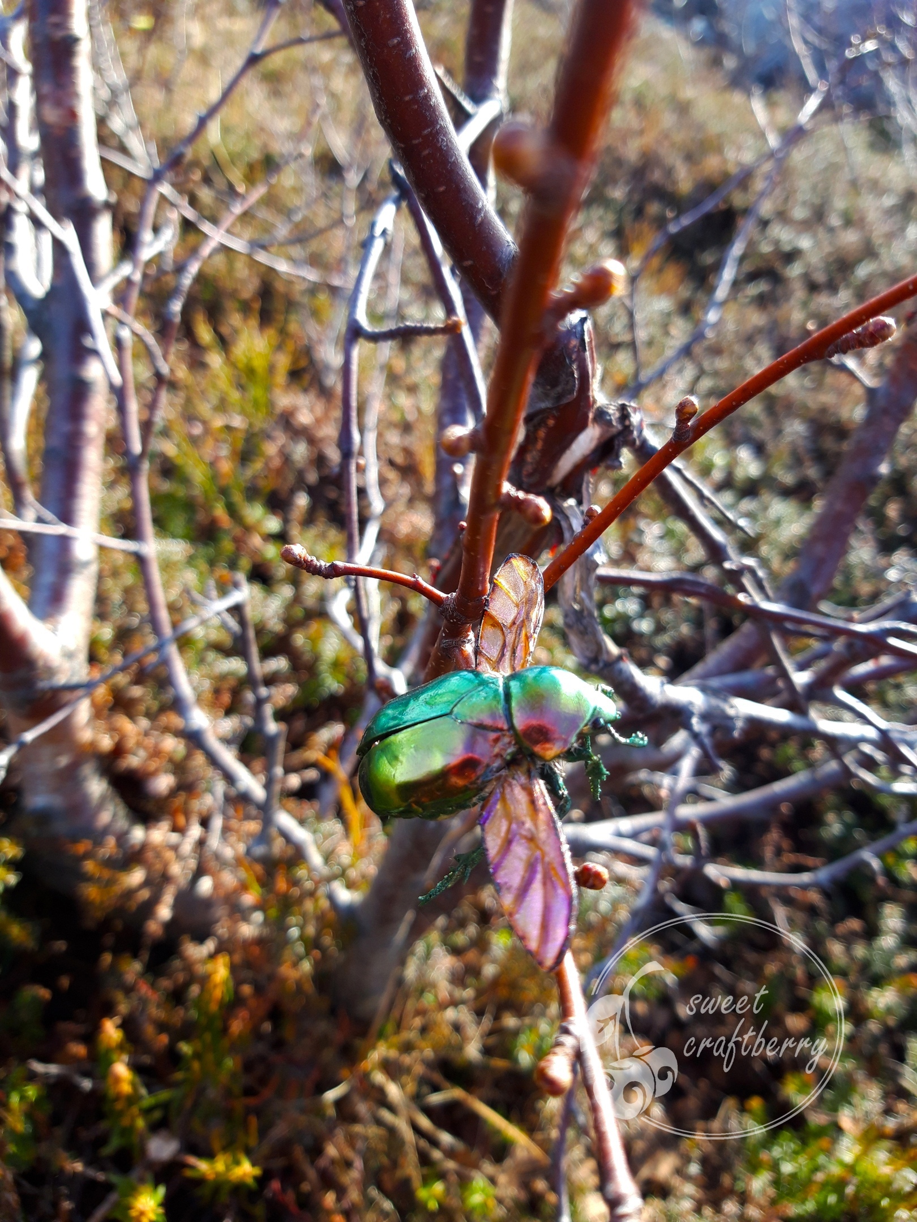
Input: Compute the depth of the translucent wing @ (530, 865) in camera coordinates.
A) 5 centimeters B) 8 centimeters
Output: B
Input: Which is the bigger of the two objects in reality, the translucent wing @ (530, 865) or the green metallic beetle @ (497, 758)?
A) the green metallic beetle B) the translucent wing
Output: A
Input: Distance, the green metallic beetle @ (497, 758) to the translucent wing @ (530, 865)? Roughly is fine.
Output: 1 centimeter
Input: What depth does the camera see the green metallic beetle @ (497, 758) at?
A) 9 centimeters B) 3 centimeters C) 5 centimeters D) 13 centimeters
Output: A
